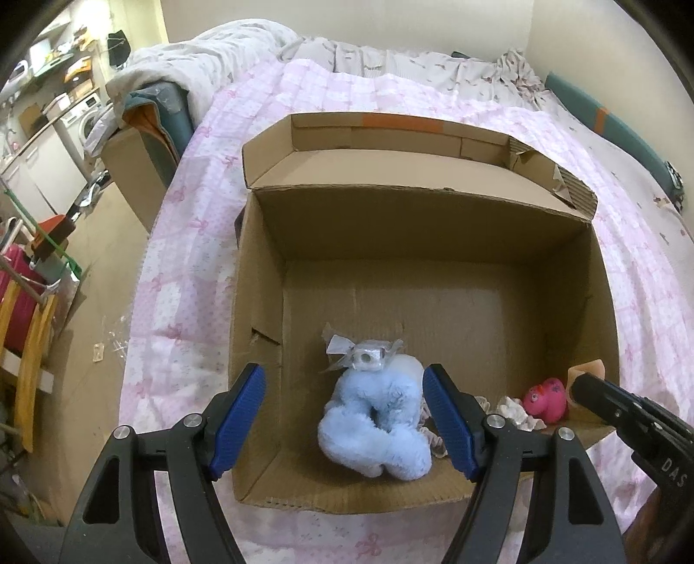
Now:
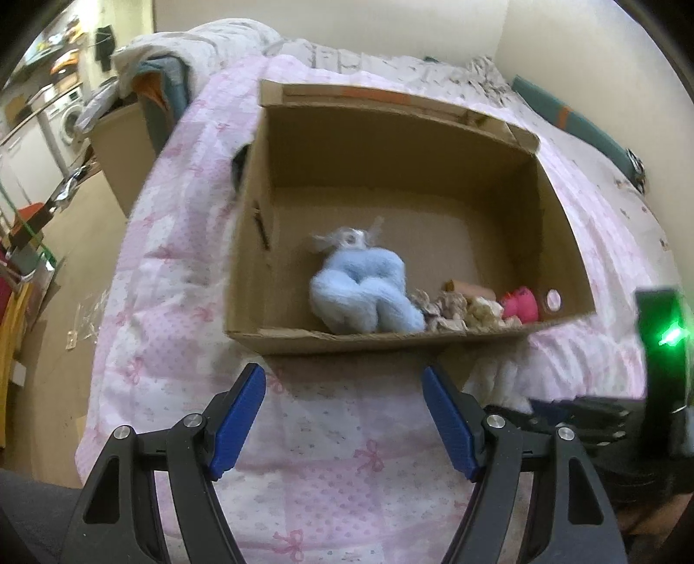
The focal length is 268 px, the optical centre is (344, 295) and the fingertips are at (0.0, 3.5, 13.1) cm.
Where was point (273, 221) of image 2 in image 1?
[283, 307]
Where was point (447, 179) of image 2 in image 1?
[486, 249]
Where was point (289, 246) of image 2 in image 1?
[302, 338]
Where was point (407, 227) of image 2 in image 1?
[432, 307]
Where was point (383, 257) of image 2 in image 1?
[399, 386]
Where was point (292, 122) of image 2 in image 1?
[291, 201]
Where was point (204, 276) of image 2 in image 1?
[216, 361]
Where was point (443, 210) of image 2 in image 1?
[474, 282]
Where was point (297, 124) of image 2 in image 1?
[298, 202]
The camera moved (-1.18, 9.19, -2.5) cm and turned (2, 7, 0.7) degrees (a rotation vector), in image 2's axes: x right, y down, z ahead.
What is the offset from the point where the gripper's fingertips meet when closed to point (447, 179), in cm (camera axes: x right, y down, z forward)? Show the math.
Same point in image 1: (486, 249)
Lens distortion: too large to triangulate
Depth by eye ≈ 26.0 cm
Right of the camera ≈ 11.5 cm
Down from the camera ≈ -12.8 cm
Offset = (right, down, depth) - fingertips = (11.5, -12.8, 26.0) - (0.0, 3.5, 13.1) = (11.5, -16.3, 12.9) cm
Between the fingers? no
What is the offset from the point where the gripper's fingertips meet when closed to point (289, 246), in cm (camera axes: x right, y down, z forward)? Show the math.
Same point in image 1: (302, 338)
Lens distortion: small
Corrected for the turn = (302, 338) rotated by (-2, -7, -0.7) degrees = (268, 350)
Shift in y = 350 - 246 = 104 px
Pixels from centre = 350 - 295 = 55 px
Depth = (focal length · move down - pixels from centre · move ahead) / shift = (268 · 9.19 - 55 · (-2.5)) / 104 = (2462.92 - (-137.5)) / 104 = 2600.42 / 104 = 25.0 cm
Right of the camera = (x - centre x) · depth / focal length = (289 - 344) · 25.0 / 268 = -5.1 cm
Down from the camera = (y - centre y) · depth / focal length = (246 - 295) · 25.0 / 268 = -4.6 cm
Offset = (right, down, depth) - fingertips = (-5.1, -4.6, 25.0) - (0.0, 3.5, 13.1) = (-5.1, -8.1, 11.9) cm
Between the fingers? no
